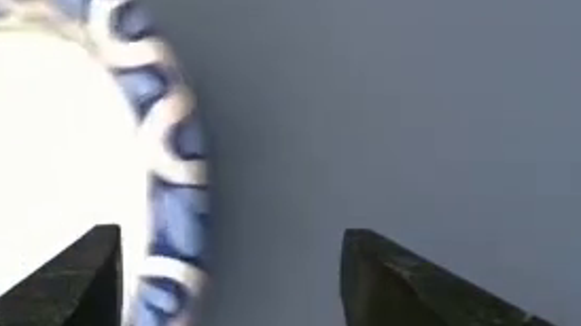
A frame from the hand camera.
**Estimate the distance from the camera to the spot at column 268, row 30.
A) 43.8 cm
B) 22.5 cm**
B

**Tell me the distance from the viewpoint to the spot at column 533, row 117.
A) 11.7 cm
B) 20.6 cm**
B

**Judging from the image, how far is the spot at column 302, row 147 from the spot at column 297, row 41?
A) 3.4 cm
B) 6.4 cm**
A

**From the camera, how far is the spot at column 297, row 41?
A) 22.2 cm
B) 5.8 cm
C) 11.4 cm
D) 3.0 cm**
A

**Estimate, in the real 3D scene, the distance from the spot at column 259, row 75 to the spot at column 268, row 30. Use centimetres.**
1.5 cm

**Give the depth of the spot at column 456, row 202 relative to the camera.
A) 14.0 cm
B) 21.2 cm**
B

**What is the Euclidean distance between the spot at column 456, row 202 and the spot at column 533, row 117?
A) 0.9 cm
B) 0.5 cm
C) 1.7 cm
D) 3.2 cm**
D

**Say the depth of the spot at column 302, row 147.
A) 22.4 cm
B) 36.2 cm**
A

